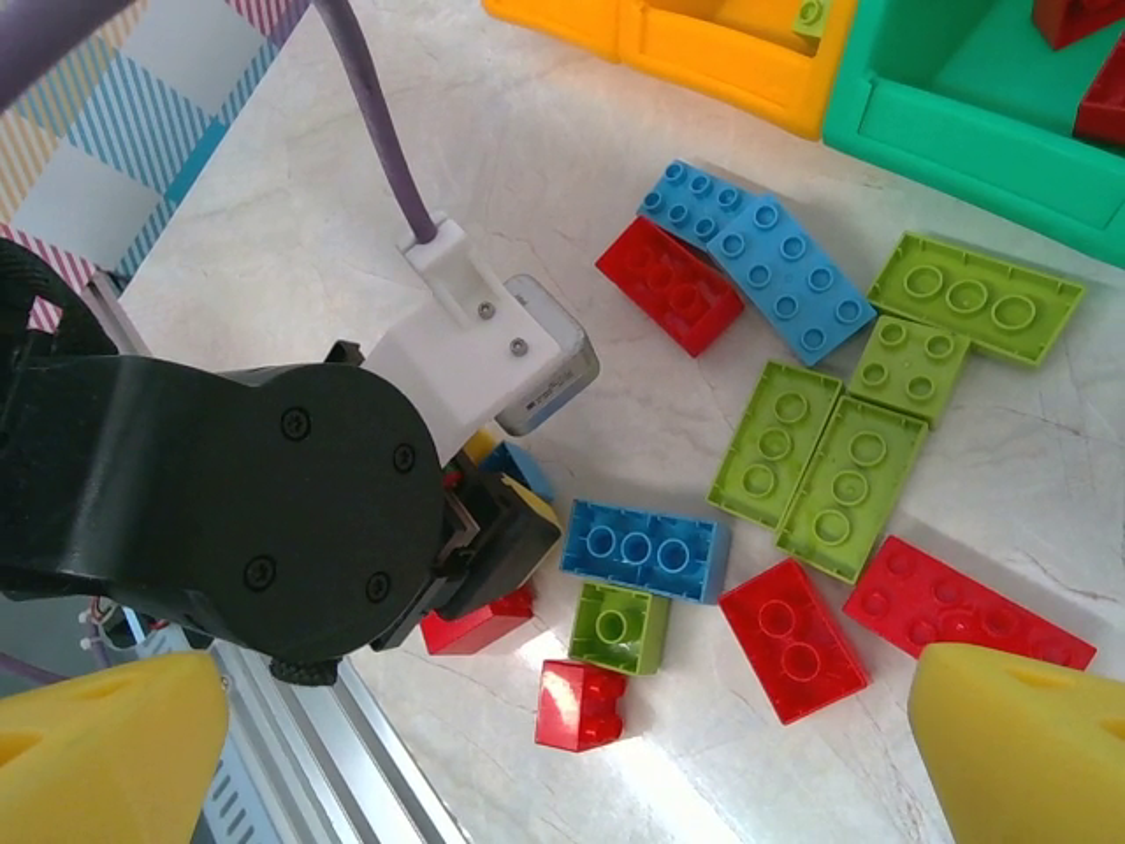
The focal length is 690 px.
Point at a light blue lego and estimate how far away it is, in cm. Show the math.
Pixel: (689, 203)
Opposite edges: (678, 237), (710, 174)
Size in pixels = sqrt((710 - 678)^2 + (237 - 174)^2) = 71 px
Real size ≈ 3.1 cm
Distance = focal length * real size / size in pixels = 690 * 3.1 / 71 = 30.1 cm
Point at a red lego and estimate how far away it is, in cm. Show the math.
Pixel: (802, 658)
Opposite edges: (751, 662), (834, 619)
Size in pixels = sqrt((834 - 751)^2 + (662 - 619)^2) = 93 px
Real size ≈ 3.3 cm
Distance = focal length * real size / size in pixels = 690 * 3.3 / 93 = 24.5 cm
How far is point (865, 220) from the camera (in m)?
0.288
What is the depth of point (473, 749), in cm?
31.3
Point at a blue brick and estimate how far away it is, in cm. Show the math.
Pixel: (811, 303)
Opposite edges: (737, 217), (843, 341)
Size in pixels = sqrt((843 - 737)^2 + (341 - 217)^2) = 163 px
Real size ≈ 6.4 cm
Distance = focal length * real size / size in pixels = 690 * 6.4 / 163 = 27.1 cm
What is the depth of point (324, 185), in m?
0.492
